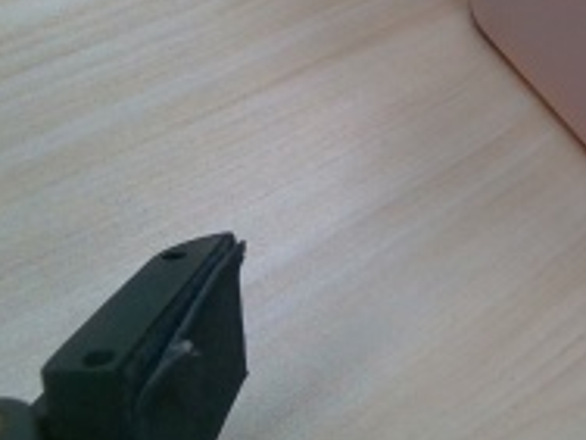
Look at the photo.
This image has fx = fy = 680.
In this image, the depth of the point at (484, 232) is roughly 18.6 cm.
The z-distance from the camera to the point at (20, 70) is 18.3 cm.
Measured from the camera, the farther of the point at (338, 229) and the point at (4, 366) is the point at (338, 229).
The point at (101, 129) is at a depth of 17.9 cm.
The point at (4, 366) and the point at (20, 70) sit about 7.6 cm from each other.
The real-world distance between the point at (101, 129) and the point at (338, 229) is approximately 6.4 cm.
